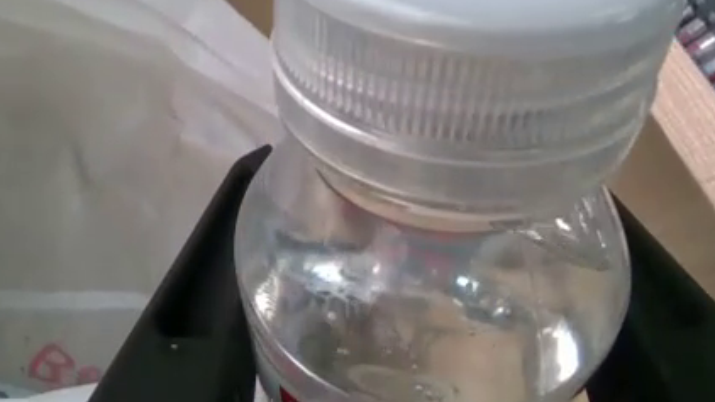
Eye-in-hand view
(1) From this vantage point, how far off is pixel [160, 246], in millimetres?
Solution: Pixel [160, 246] sits about 268 mm away.
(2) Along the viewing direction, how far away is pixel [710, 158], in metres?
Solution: I'd say 0.23 m.
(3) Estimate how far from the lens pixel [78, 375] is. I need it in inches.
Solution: Approximately 8 in.
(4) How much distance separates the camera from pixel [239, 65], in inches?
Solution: Around 11 in.
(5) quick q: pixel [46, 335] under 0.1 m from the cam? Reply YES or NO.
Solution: NO.
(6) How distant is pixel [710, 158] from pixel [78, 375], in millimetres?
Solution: I'd say 269 mm.
